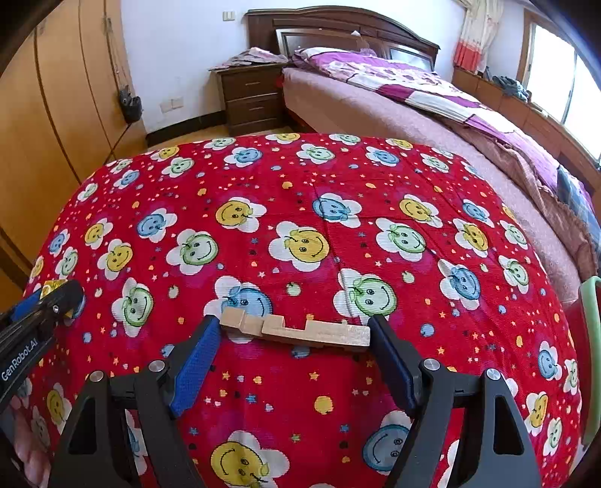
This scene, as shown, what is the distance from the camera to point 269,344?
111mm

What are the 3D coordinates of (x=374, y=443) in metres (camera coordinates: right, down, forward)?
(0.037, 0.087, 0.078)

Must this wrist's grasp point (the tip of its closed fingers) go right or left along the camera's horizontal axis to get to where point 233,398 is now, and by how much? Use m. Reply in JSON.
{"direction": "left", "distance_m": 0.031}

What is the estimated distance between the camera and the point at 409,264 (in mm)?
140

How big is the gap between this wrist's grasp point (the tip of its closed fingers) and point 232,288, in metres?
0.04

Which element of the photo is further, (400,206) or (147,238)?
(400,206)

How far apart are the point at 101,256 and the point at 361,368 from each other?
20.5 cm

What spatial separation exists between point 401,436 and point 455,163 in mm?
301

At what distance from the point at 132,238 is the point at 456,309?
24.0 centimetres

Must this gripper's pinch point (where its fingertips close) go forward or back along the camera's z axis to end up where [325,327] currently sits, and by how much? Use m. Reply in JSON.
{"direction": "back", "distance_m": 0.021}

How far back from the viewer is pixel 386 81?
85.1cm

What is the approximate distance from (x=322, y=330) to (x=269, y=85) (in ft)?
5.35

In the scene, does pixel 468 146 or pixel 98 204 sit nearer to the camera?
pixel 98 204

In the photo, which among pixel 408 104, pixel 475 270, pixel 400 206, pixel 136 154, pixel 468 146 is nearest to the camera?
pixel 475 270

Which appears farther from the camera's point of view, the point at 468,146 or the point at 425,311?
the point at 468,146

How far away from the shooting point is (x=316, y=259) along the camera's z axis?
143 millimetres

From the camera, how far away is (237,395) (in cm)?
9.5

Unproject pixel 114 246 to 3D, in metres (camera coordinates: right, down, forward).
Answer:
(-0.150, -0.009, 0.149)

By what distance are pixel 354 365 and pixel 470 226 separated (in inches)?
6.13

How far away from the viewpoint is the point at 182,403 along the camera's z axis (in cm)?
6.1

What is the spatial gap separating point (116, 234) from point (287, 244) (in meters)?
0.15

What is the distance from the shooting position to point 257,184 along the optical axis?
0.616 ft

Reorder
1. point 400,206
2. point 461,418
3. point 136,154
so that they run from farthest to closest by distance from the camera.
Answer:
1. point 136,154
2. point 400,206
3. point 461,418

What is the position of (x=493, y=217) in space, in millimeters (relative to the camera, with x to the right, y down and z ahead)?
(201, -40, 170)

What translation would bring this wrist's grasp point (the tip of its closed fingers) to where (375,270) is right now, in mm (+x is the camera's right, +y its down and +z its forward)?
(48, -28, 8)

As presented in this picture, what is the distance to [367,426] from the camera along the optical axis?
3.29 inches

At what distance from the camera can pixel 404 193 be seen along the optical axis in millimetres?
184
